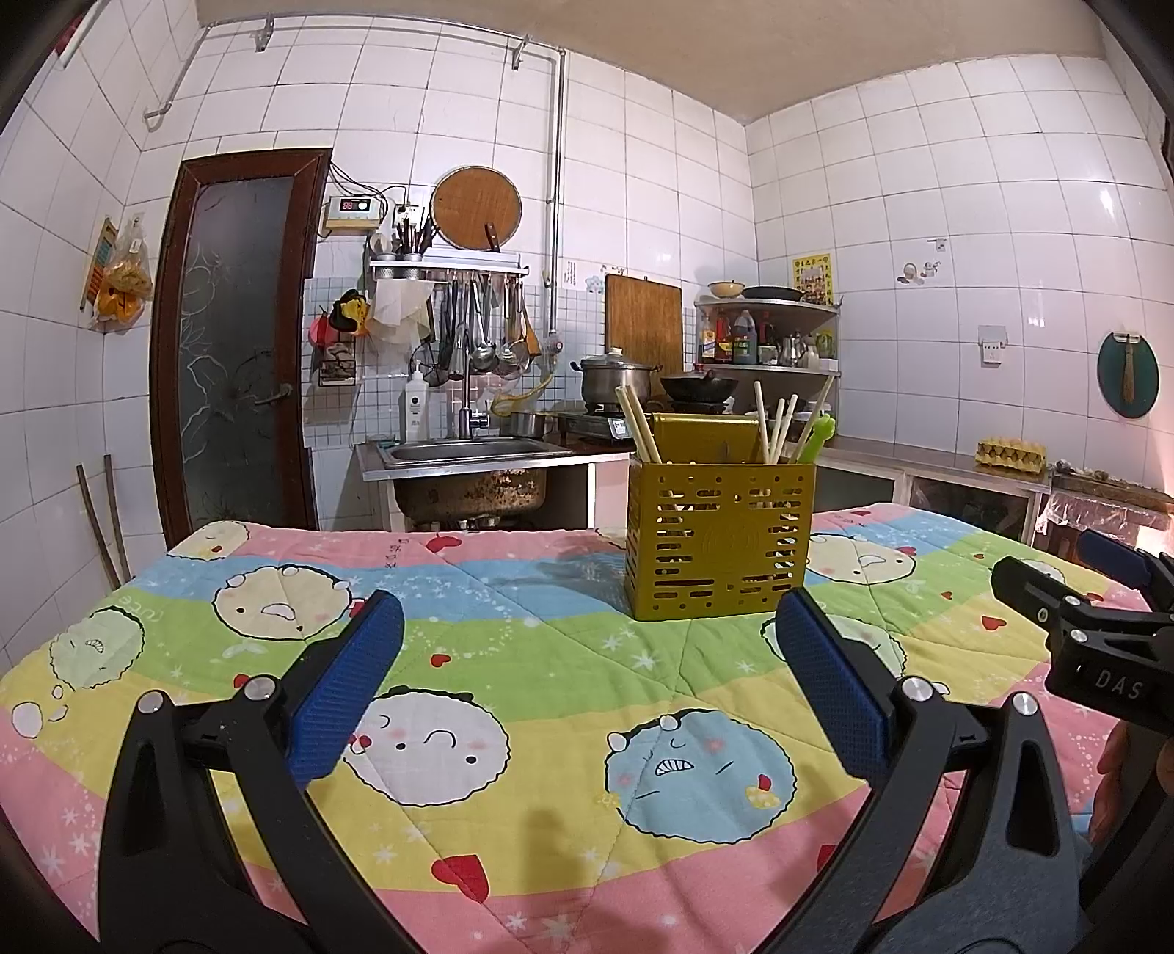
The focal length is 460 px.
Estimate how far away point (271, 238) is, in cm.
117.6
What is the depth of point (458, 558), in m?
0.456
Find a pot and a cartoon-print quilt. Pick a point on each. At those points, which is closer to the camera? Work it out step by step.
Pot: pixel (605, 372), depth ~ 151.1 cm
Cartoon-print quilt: pixel (556, 773), depth ~ 18.8 cm
Depths: 18.8 < 151.1
Answer: cartoon-print quilt
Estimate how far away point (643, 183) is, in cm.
189.5
